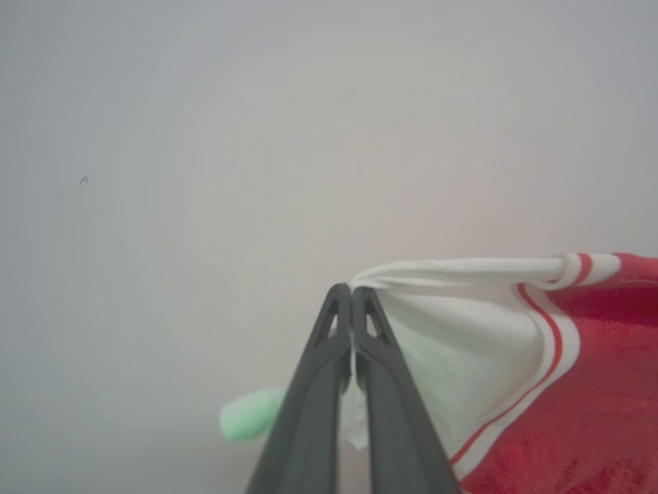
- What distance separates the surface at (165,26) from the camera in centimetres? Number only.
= 26.1
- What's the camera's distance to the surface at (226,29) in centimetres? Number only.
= 26.3
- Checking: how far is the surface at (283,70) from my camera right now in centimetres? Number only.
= 26.7
